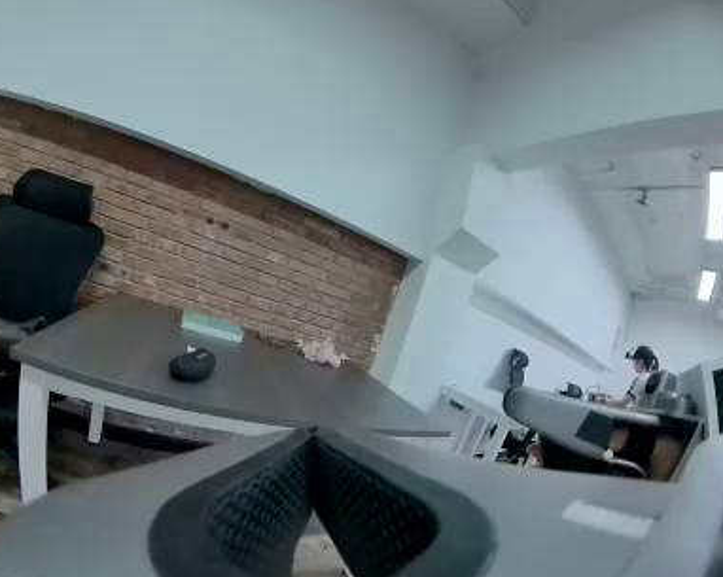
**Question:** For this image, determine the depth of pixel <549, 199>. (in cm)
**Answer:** 257.6

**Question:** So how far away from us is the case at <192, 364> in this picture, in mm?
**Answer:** 553

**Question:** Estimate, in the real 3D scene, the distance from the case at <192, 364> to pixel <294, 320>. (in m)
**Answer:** 0.866

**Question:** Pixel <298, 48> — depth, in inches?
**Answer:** 44.8

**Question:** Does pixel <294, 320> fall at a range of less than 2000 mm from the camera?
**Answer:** Yes.

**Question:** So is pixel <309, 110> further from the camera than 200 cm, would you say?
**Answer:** No.

